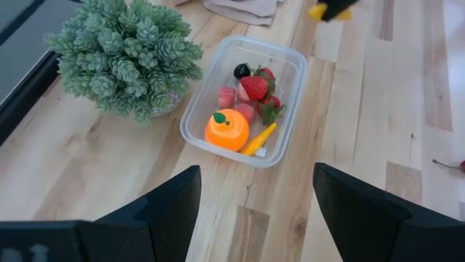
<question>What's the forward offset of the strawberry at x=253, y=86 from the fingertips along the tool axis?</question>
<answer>~207 millimeters.</answer>
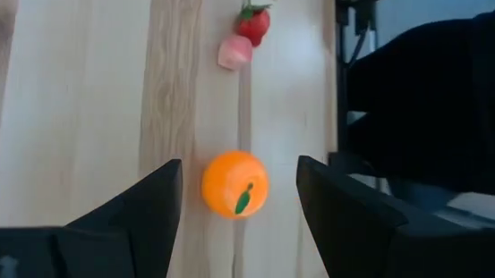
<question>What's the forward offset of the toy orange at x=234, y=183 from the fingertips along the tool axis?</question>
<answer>~84 millimeters.</answer>
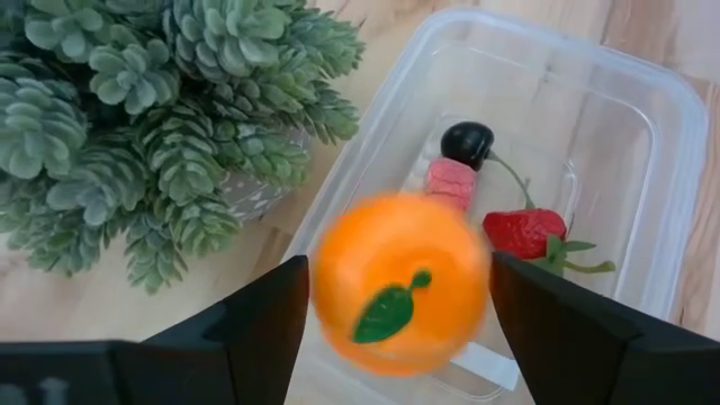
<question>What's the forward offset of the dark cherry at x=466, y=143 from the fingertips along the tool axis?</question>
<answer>~79 millimeters.</answer>
